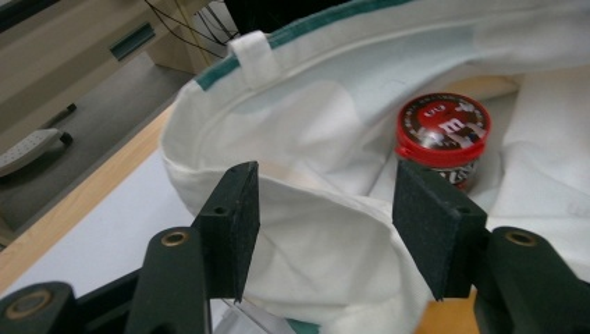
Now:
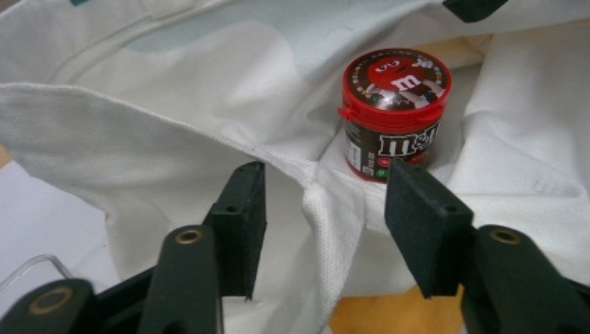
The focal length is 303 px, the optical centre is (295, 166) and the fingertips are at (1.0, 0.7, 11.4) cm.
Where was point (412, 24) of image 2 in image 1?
[454, 72]
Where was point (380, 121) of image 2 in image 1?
[431, 159]
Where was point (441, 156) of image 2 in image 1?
[483, 181]
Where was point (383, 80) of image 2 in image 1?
[432, 123]
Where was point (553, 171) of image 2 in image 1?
[584, 196]
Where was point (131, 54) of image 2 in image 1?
[235, 117]
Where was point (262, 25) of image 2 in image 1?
[328, 82]
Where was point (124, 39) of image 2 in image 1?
[231, 107]
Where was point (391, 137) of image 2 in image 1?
[440, 170]
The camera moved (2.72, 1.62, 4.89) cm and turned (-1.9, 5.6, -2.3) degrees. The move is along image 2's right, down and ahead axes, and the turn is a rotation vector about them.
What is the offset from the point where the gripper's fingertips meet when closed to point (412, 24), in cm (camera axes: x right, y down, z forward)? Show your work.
Same point in image 1: (454, 72)
Lens distortion: small
Corrected for the turn = (454, 72) rotated by (1.9, -5.6, 2.3) degrees = (423, 71)
Disparity in y = 71 − 24 = 47 px
Pixels from centre = 71 − 166 = -95 px
Depth = (focal length × move down − pixels from centre × move ahead) ÷ disparity = (303 × 1.62 − (-95) × 4.89) ÷ 47 = (490.86 − (-464.55)) ÷ 47 = 955.41 ÷ 47 = 20.3 cm
Right of the camera = (x − centre x) × depth ÷ focal length = (412 − 295) × 20.3 ÷ 303 = 7.8 cm
Down from the camera = (y − centre y) × depth ÷ focal length = (24 − 166) × 20.3 ÷ 303 = -9.5 cm
From the fingertips = (right, down, depth) − fingertips = (7.8, -9.5, 20.3) − (1.0, 0.7, 11.4) = (6.8, -10.2, 8.9) cm
Between the fingers? no
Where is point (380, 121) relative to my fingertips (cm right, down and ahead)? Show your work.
Same point in image 1: (431, 159)
Lens distortion: small
Corrected for the turn = (431, 159) rotated by (1.9, -5.6, 2.3) degrees = (397, 154)
Disparity in y = 154 − 121 = 33 px
Pixels from centre = 154 − 166 = -12 px
Depth = (focal length × move down − pixels from centre × move ahead) ÷ disparity = (303 × 1.62 − (-12) × 4.89) ÷ 33 = (490.86 − (-58.68)) ÷ 33 = 549.54 ÷ 33 = 16.7 cm
Right of the camera = (x − centre x) × depth ÷ focal length = (380 − 295) × 16.7 ÷ 303 = 4.7 cm
Down from the camera = (y − centre y) × depth ÷ focal length = (121 − 166) × 16.7 ÷ 303 = -2.5 cm
From the fingertips = (right, down, depth) − fingertips = (4.7, -2.5, 16.7) − (1.0, 0.7, 11.4) = (3.7, -3.2, 5.3) cm
Between the fingers? no
